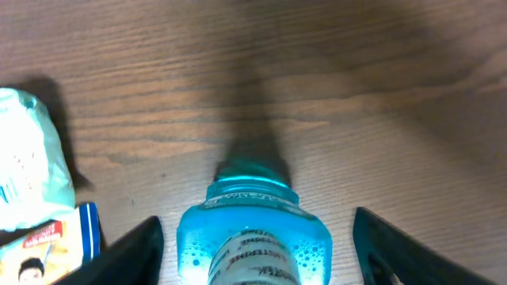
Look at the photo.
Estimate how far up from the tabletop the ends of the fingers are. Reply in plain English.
I'd estimate 0.146 m.
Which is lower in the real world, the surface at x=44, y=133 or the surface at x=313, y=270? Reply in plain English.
It's the surface at x=44, y=133.
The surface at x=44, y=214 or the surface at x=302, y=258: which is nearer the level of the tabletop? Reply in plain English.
The surface at x=44, y=214 is lower.
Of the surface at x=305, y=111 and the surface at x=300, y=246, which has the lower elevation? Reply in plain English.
The surface at x=305, y=111 is lower.
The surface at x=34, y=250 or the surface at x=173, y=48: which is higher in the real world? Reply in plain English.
The surface at x=34, y=250 is higher.
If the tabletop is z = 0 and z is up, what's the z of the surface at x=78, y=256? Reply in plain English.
It's 0.017 m up.
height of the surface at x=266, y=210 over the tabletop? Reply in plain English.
It's 0.128 m up.
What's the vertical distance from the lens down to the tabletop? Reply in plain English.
It's 0.242 m up.
